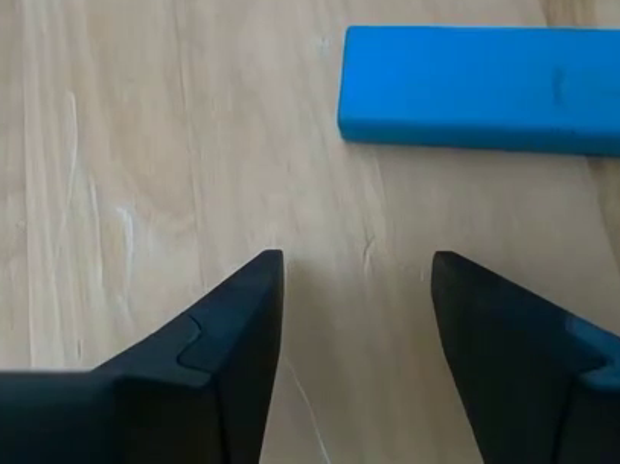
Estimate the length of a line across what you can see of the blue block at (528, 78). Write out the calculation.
Actual span: about 2.6 cm
Endpoints: (527, 149), (529, 29)
Span in pixels = sqrt((529 - 527)^2 + (149 - 29)^2) = 120 px
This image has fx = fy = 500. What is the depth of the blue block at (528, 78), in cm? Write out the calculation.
Depth = focal length * actual span / span in pixels = 500 * 2.6 / 120 = 10.8 cm
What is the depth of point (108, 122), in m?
0.132
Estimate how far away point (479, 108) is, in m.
0.104
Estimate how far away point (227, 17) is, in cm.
13.3
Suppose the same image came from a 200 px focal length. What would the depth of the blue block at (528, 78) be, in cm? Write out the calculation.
Depth = focal length * actual span / span in pixels = 200 * 2.6 / 120 = 4.3 cm
